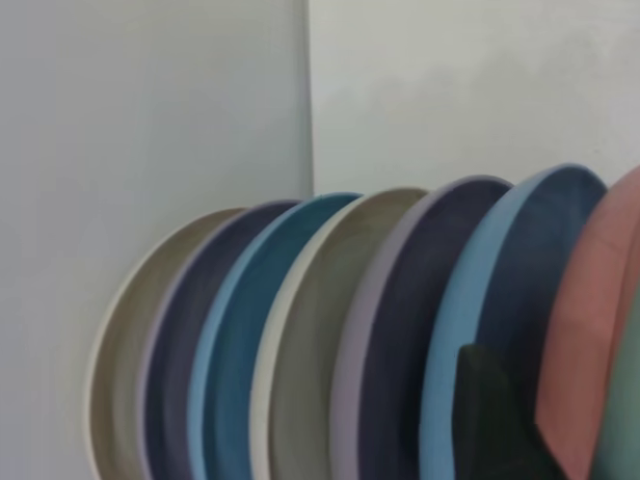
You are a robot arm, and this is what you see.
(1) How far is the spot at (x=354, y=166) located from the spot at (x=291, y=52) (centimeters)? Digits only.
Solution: 10.2
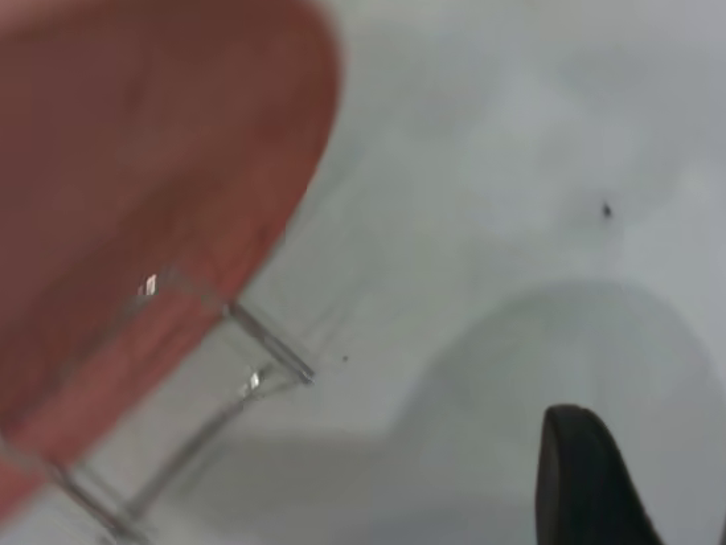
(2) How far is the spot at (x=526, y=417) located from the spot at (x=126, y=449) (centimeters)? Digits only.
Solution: 15.2
